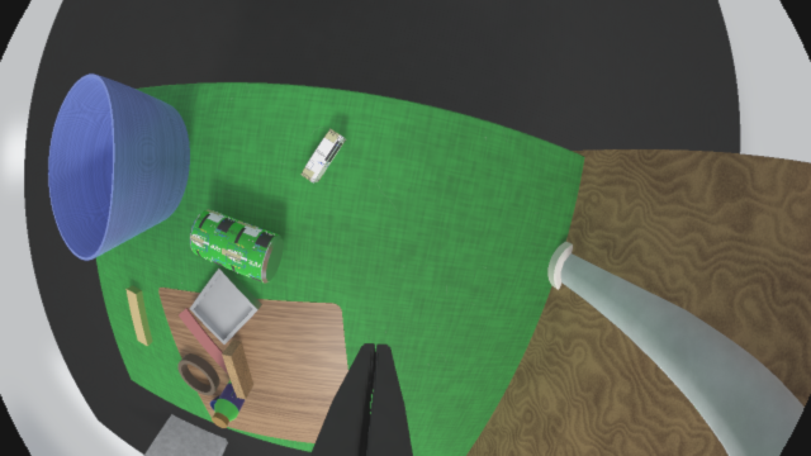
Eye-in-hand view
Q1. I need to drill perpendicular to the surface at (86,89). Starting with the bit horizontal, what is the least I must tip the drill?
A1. 4°

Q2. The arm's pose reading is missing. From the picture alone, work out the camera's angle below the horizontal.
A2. 77°

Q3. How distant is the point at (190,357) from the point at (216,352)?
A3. 71 millimeters

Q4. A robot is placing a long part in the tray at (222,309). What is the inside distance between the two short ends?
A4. 105 millimeters

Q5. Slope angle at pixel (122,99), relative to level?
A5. 86°

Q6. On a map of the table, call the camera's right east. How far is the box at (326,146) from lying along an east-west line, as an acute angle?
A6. 55°

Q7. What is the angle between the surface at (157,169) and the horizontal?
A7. 84°

